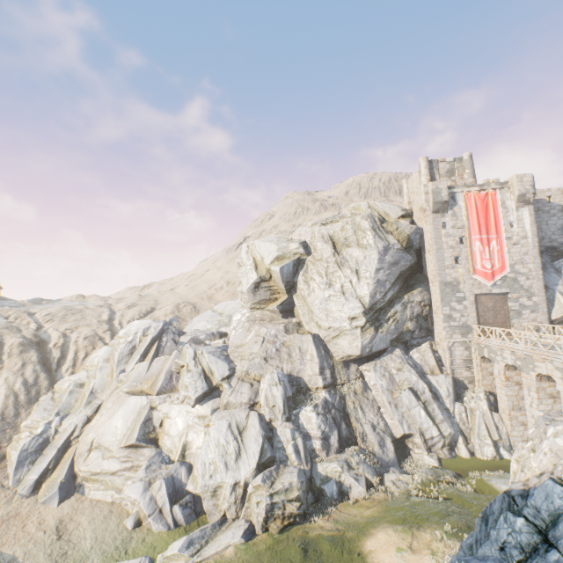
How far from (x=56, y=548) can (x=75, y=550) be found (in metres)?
1.06

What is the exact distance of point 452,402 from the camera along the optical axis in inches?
933

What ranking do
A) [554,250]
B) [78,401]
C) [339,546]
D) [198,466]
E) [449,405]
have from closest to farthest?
[339,546] → [198,466] → [449,405] → [78,401] → [554,250]

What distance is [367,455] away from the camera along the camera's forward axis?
67.5ft

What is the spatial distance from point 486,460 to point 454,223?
19.7m

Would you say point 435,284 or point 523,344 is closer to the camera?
point 523,344

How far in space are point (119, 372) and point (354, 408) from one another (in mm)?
22102

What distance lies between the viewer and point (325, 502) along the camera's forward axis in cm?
1753

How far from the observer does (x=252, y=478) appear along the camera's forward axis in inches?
711

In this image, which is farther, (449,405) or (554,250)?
(554,250)

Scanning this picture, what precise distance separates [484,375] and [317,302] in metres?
15.9

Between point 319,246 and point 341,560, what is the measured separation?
78.6ft

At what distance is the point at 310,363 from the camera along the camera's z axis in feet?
84.0

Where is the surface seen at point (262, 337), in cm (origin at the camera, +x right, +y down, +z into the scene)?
(-189, 559, 2816)

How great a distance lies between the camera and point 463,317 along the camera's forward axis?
84.7ft

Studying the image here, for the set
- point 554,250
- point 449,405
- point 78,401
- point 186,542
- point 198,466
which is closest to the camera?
point 186,542

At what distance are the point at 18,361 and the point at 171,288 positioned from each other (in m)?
36.3

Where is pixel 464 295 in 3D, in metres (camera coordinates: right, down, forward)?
(16.77, 1.25, 25.86)

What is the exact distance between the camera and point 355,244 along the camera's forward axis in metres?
28.3

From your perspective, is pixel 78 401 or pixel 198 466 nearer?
pixel 198 466

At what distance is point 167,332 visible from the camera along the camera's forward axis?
3009 cm

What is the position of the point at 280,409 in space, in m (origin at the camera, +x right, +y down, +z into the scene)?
(-0.10, 10.03, 22.06)

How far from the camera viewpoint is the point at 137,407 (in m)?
23.6
